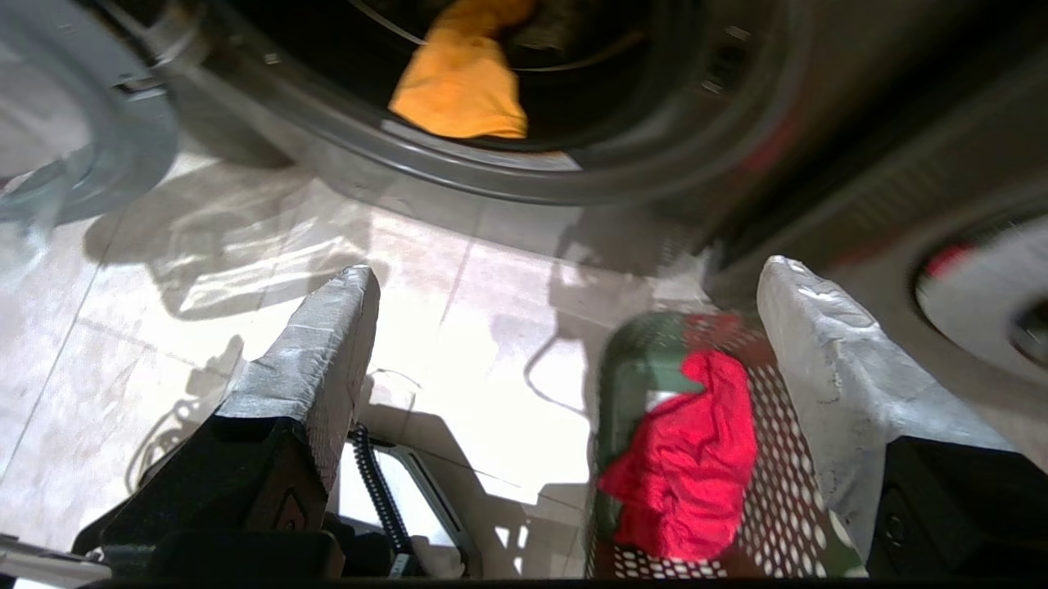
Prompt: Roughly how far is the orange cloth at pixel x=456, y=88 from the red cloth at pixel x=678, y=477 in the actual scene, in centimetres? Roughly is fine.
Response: I'd say 61 cm.

